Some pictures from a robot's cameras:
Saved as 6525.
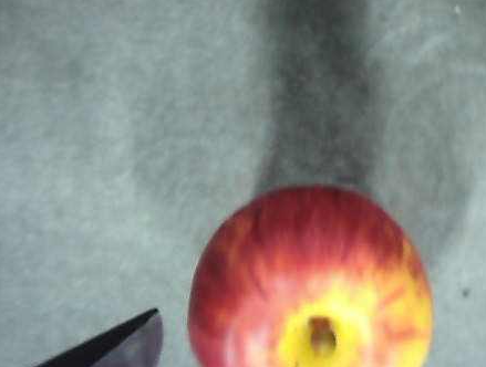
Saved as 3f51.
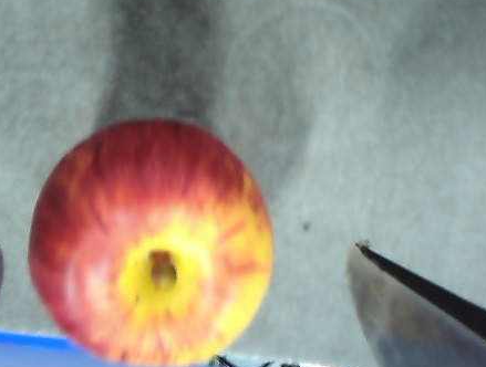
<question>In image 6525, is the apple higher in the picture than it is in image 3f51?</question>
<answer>no</answer>
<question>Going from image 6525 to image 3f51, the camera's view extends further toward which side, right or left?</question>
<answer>right</answer>
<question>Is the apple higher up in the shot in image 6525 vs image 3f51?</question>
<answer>no</answer>
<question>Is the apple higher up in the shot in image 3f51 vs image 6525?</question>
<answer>yes</answer>
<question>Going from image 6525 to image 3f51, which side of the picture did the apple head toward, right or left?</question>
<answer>left</answer>
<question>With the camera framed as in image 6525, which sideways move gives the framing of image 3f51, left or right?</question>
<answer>right</answer>
